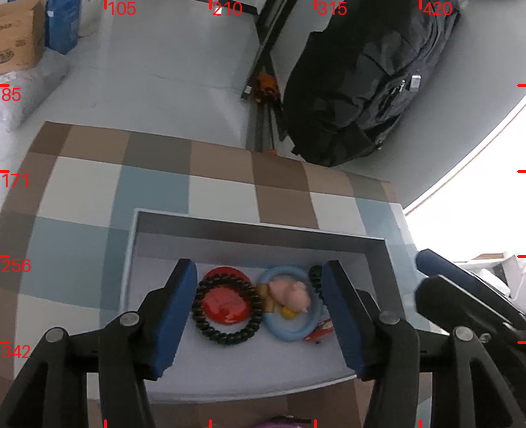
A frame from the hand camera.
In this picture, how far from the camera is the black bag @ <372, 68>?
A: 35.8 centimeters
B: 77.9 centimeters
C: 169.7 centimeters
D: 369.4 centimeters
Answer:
A: 35.8 centimeters
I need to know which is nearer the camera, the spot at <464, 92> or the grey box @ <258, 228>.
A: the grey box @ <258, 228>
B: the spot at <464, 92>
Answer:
A: the grey box @ <258, 228>
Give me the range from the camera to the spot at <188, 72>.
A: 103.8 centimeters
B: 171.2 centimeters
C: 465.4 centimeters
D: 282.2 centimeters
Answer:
A: 103.8 centimeters
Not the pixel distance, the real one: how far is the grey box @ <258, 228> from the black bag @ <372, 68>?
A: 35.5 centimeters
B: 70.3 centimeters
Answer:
A: 35.5 centimeters
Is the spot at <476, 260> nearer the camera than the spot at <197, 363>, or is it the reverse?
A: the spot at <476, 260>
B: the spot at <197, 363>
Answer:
B: the spot at <197, 363>
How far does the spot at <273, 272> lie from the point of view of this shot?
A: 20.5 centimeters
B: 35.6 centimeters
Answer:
A: 20.5 centimeters
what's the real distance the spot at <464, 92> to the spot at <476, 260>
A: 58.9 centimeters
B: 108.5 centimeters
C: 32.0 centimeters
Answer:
B: 108.5 centimeters
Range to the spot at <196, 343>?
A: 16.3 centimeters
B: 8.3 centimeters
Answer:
A: 16.3 centimeters
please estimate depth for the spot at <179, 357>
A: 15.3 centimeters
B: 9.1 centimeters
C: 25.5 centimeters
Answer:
A: 15.3 centimeters
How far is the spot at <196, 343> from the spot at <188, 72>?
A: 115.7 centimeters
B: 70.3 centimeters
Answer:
A: 115.7 centimeters
